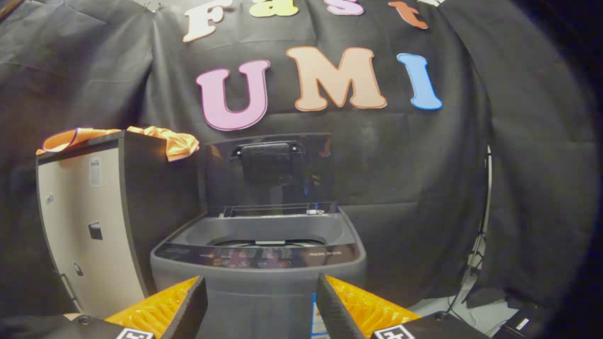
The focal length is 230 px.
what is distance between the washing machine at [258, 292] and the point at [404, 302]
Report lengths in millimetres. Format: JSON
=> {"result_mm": 909}
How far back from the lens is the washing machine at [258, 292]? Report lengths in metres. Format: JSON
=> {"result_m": 0.286}
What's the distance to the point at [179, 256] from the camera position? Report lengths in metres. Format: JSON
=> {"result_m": 0.328}
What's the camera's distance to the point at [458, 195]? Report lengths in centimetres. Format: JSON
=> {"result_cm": 80.9}
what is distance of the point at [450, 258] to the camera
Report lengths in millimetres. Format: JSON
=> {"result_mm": 822}
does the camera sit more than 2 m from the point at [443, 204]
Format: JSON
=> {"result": false}
